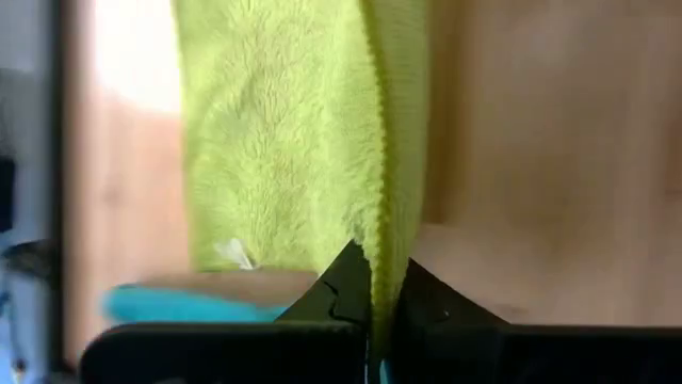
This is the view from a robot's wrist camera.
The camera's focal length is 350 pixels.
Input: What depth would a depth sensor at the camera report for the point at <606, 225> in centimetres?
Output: Looks like 16.9 centimetres.
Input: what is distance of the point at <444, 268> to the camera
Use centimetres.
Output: It's roughly 20.4 centimetres from the lens.
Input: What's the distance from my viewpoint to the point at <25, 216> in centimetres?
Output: I'd say 36.3 centimetres.
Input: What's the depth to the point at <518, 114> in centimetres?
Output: I'd estimate 18.3 centimetres.
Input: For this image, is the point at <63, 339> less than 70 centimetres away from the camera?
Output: Yes
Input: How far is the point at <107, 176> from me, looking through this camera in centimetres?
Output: 33.9 centimetres.
